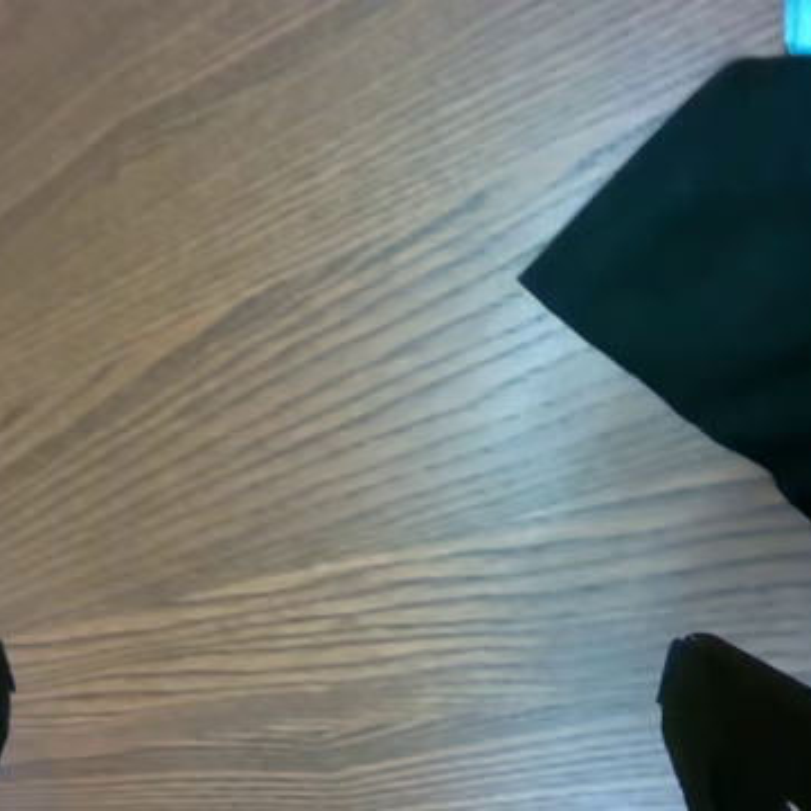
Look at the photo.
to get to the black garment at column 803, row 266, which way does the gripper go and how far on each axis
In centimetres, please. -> right: 13.9, up: 1.8 and forward: 14.3
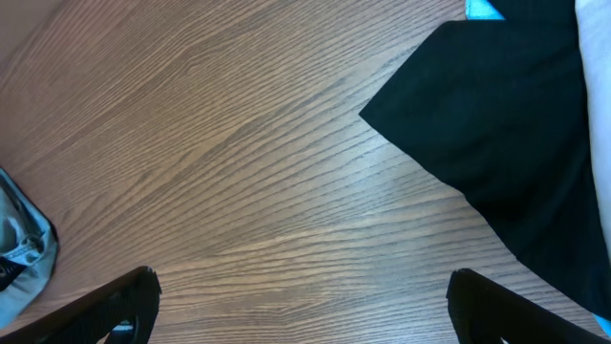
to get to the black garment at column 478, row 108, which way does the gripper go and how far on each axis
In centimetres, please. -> right: 12.5, up: 2.0 and forward: 14.8
